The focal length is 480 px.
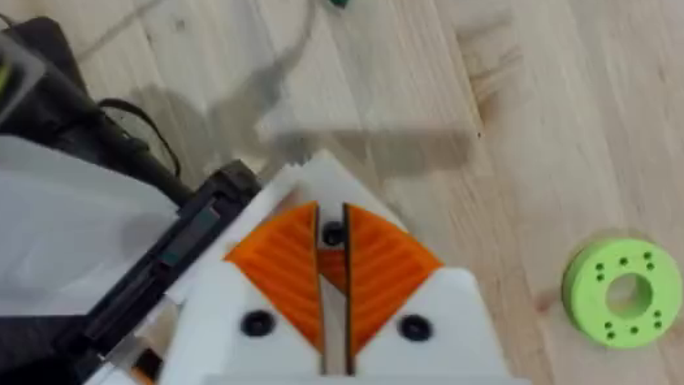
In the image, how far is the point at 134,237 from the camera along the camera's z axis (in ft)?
0.571

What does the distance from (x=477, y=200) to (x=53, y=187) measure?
0.321 m

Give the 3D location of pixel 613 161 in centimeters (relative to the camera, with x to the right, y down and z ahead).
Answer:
(22.0, -2.5, 39.3)

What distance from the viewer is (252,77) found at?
1.228 ft

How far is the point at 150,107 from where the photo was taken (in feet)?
1.226

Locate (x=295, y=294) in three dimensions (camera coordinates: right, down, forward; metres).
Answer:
(-0.015, 0.033, 0.152)

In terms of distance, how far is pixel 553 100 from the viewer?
1.265 feet

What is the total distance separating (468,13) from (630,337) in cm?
28.8

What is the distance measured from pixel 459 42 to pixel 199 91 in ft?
0.683

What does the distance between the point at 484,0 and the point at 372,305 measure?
1.021 ft

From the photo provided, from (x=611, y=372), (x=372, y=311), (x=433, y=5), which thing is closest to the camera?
(x=372, y=311)

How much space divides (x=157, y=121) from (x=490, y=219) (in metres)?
0.280

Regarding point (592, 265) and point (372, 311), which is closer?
point (372, 311)

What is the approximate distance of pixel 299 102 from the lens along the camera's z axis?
0.378m

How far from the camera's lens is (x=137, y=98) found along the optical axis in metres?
0.373

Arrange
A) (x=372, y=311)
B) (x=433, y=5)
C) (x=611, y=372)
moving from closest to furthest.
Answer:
(x=372, y=311) < (x=433, y=5) < (x=611, y=372)

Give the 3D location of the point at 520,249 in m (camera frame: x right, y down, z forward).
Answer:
(0.147, 0.047, 0.396)

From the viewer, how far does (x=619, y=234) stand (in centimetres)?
39.8

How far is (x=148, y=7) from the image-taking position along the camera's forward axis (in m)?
0.366

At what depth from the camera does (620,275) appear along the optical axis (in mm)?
381

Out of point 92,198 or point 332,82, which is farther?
point 332,82

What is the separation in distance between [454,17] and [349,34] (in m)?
0.083

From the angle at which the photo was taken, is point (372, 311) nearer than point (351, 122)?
Yes
